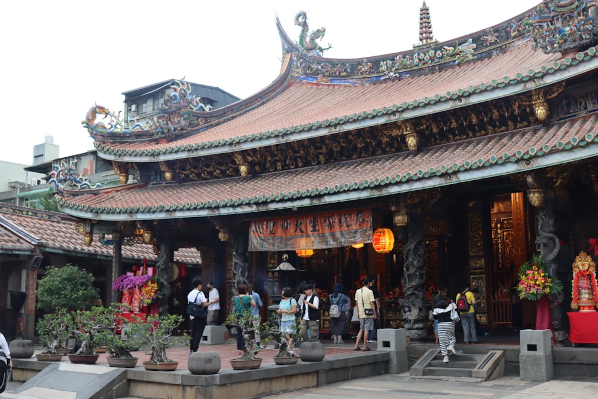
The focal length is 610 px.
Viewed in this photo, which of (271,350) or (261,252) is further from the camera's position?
(261,252)

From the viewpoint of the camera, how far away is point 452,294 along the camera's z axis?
50.1 ft

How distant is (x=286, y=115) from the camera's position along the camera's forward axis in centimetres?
1898

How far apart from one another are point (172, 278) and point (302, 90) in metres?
8.14

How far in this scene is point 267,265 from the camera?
1823cm

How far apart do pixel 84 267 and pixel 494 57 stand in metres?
16.9

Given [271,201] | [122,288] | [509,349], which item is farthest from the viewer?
[122,288]

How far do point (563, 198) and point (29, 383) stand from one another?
1094 centimetres

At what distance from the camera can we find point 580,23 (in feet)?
39.2

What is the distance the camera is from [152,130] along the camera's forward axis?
19797 millimetres

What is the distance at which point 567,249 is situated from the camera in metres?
12.9

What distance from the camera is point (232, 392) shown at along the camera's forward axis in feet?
30.9

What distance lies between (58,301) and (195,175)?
6.15 metres

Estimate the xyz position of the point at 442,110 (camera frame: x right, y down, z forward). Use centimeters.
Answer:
(310, -193, 1325)

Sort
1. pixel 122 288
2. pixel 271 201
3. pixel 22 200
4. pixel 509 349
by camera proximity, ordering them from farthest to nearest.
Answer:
1. pixel 22 200
2. pixel 122 288
3. pixel 271 201
4. pixel 509 349

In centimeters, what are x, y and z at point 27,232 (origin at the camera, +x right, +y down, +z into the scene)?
(-964, 117, 2173)

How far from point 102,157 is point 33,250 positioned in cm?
487

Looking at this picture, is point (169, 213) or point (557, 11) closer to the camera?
point (557, 11)

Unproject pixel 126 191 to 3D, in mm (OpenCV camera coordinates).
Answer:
(-5262, -255, 18688)

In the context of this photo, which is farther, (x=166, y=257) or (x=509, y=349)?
(x=166, y=257)

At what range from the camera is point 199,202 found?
1567 cm

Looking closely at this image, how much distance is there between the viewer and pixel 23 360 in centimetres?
1209

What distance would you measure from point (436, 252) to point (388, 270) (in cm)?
148
